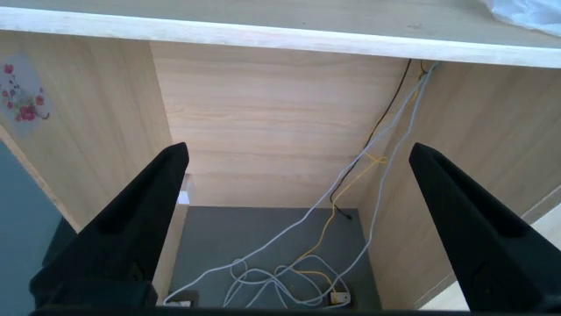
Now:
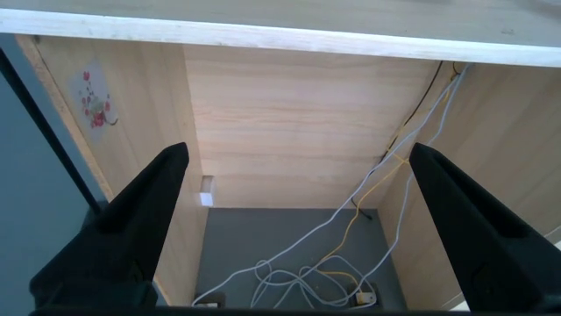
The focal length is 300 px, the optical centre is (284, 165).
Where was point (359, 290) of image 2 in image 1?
[333, 290]
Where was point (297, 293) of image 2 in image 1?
[271, 292]
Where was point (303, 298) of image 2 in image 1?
[277, 297]
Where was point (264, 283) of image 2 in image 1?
[238, 281]
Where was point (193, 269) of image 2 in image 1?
[165, 266]
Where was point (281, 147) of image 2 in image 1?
[256, 145]
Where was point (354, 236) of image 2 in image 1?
[332, 236]
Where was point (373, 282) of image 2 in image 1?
[349, 281]
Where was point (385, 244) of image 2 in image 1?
[363, 244]
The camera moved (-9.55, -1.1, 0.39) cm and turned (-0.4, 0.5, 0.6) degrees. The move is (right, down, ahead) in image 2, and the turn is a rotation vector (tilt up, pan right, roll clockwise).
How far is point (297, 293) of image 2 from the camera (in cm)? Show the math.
Same point in image 1: (271, 292)
Lens distortion: small
Corrected for the turn = (271, 292) rotated by (0.4, -0.5, -0.6) degrees = (270, 290)
Shift in x = 270 - 297 = -27 px
Pixels from centre = 270 - 284 = -14 px
Depth = (focal length × move right - pixels from centre × move ahead) / shift = (300 × (-9.55) - (-14) × 0.39) / (-27) = (-2865 - (-5.46)) / (-27) = -2859.54 / (-27) = 105.9 cm
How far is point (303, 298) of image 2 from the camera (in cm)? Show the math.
Same point in image 1: (277, 297)
Lens distortion: small
Corrected for the turn = (277, 297) rotated by (0.4, -0.5, -0.6) degrees = (276, 295)
Shift in x = 276 - 303 = -27 px
Pixels from centre = 276 - 284 = -8 px
Depth = (focal length × move right - pixels from centre × move ahead) / shift = (300 × (-9.55) - (-8) × 0.39) / (-27) = (-2865 - (-3.12)) / (-27) = -2861.88 / (-27) = 106.0 cm
